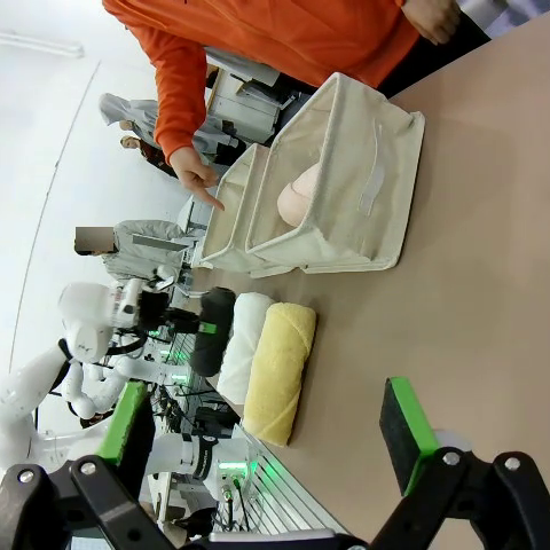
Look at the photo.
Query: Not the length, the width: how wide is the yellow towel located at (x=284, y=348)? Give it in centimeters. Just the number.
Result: 7.6
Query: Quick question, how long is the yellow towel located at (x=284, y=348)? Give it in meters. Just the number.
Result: 0.211
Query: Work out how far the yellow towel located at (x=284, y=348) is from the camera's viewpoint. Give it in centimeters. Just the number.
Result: 61.0
